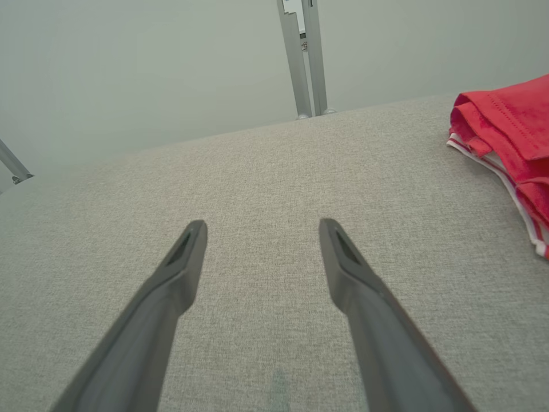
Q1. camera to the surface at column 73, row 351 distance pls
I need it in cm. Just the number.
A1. 21

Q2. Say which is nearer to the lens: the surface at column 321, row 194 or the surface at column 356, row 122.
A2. surface at column 321, row 194

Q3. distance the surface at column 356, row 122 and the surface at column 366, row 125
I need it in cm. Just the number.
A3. 2

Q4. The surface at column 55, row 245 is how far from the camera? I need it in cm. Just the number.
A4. 31

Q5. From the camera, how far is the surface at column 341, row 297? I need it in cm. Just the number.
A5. 9

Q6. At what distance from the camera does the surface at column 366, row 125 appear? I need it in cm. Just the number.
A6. 36

